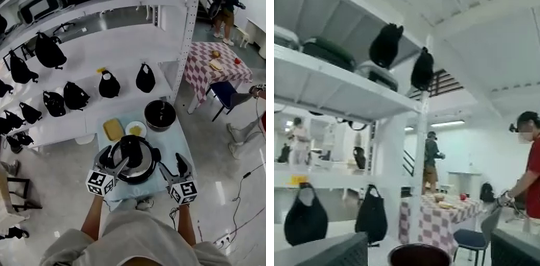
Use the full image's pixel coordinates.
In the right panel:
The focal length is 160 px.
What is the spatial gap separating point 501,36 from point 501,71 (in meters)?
0.898

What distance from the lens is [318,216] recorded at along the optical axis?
452 mm

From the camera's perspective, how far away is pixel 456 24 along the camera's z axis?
1730mm

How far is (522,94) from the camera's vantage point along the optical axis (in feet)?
9.039

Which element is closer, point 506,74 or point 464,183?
point 506,74

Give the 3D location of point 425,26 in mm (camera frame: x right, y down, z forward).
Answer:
(208, -1409, 1900)

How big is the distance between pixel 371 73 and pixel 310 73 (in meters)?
0.381

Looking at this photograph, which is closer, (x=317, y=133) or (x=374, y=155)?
(x=374, y=155)

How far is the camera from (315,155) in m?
4.891

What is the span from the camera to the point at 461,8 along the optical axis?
1.619 m

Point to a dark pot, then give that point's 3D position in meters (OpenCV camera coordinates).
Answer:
(419, 262), at (0.035, 0.509, 0.499)

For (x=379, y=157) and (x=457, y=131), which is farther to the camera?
(x=457, y=131)

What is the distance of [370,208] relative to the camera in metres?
0.583

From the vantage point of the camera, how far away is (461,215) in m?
1.186

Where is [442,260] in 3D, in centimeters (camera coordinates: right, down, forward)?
(11.8, 46.4, 45.3)

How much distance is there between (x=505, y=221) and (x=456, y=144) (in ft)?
8.925

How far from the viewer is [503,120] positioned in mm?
3987

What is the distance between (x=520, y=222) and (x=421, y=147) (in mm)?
3432
